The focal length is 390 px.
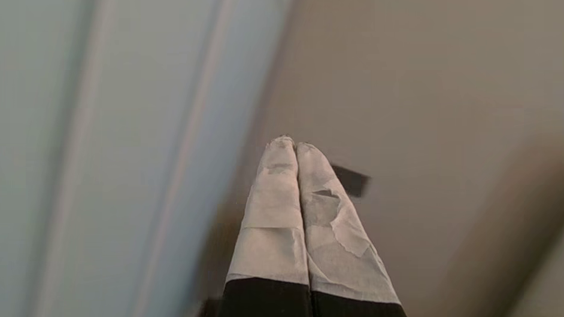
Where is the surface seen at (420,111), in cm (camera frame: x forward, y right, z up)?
(140.1, 48.4, 16.4)

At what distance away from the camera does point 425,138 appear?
1.398 m

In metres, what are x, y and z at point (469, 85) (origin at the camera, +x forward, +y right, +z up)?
(1.359, 0.633, 0.245)

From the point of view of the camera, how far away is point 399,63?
137.9 centimetres

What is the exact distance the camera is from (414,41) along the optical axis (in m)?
1.362

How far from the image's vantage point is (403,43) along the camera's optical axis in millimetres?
1365

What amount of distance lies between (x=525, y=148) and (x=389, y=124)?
445 millimetres

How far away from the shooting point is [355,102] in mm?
1389

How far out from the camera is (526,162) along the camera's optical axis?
1.330 m

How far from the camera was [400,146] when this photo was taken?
4.571 ft

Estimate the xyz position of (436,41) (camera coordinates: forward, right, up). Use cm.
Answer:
(135.2, 51.9, 39.3)

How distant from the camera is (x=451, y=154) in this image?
1.390 m

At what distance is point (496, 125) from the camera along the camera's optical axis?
135.6 centimetres
